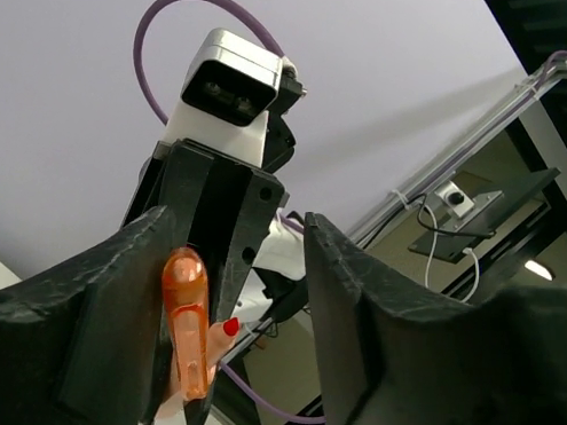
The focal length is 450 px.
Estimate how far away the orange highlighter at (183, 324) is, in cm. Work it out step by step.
Physical span ≈ 1.2 cm
Endpoints: (168, 324), (207, 324)
Span in the image = 207 - 168 = 39 px
Distance = focal length * physical span / span in the image = 450 * 1.2 / 39 = 13.8 cm
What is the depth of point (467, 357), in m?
0.041
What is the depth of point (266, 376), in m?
3.574
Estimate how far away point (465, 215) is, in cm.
76.9
